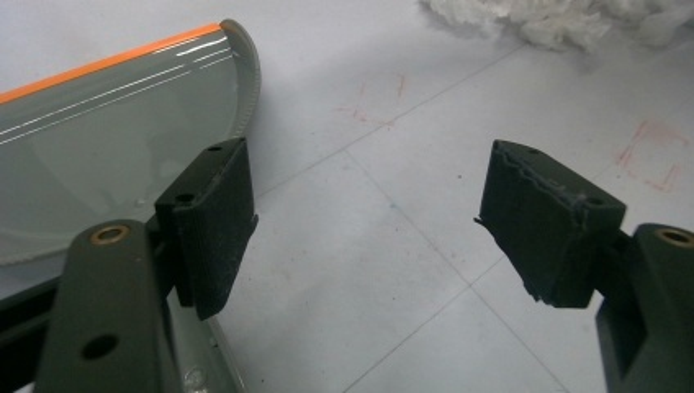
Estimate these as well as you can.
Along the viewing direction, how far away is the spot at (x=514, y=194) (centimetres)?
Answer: Looks like 9.4 centimetres.
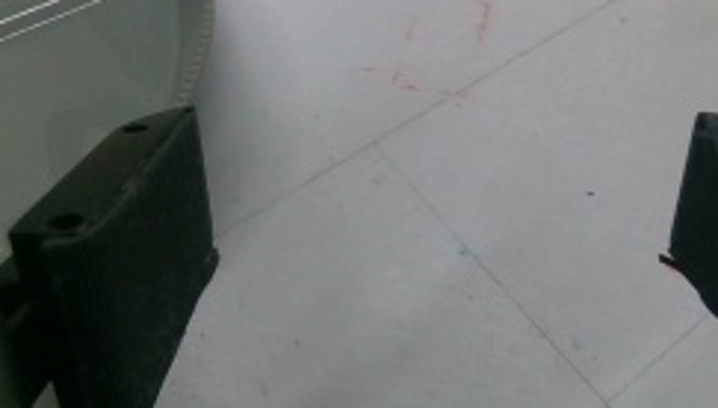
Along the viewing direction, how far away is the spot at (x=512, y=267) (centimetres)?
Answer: Looks like 16.3 centimetres.
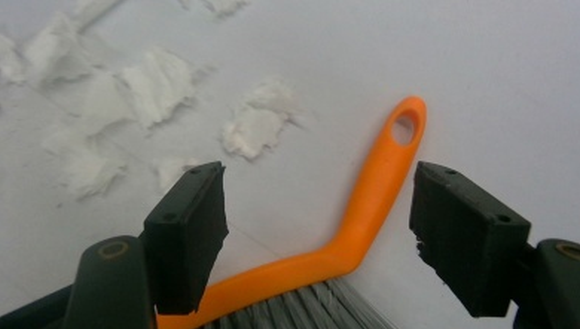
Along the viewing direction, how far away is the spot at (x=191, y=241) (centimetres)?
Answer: Looks like 7.2 centimetres.
